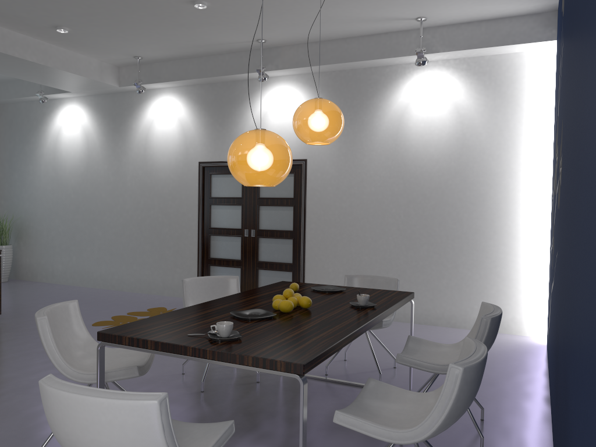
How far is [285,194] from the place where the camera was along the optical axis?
7123 millimetres

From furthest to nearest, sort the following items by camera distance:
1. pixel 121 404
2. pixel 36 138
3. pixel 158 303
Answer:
pixel 36 138 → pixel 158 303 → pixel 121 404

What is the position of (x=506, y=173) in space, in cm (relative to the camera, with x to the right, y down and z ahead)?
(238, -57, 589)

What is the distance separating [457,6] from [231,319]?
418 centimetres

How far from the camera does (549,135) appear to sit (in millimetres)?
5695

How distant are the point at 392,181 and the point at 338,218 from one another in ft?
2.80

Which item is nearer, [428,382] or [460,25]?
[428,382]

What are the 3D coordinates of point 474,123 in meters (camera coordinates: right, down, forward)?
(2.06, -1.17, 6.02)

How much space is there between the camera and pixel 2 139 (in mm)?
9516

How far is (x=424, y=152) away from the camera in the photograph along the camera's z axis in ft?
20.6

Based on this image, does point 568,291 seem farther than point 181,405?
No

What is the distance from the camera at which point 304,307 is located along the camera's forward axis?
3.19 metres

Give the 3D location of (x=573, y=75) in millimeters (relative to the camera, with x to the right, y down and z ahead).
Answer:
(1218, -655, 2282)

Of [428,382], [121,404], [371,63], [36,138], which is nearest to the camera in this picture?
[121,404]

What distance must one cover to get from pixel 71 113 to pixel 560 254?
8.13m

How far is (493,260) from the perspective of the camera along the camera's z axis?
5.97 meters

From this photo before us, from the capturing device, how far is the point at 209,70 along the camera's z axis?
7.21 metres

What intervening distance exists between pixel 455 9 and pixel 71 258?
23.3 ft

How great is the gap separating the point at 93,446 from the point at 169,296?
21.0 feet

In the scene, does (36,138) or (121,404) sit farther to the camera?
(36,138)

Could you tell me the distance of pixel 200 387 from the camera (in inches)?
158

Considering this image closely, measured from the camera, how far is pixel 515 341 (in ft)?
18.3

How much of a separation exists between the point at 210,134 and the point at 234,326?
5.29 m
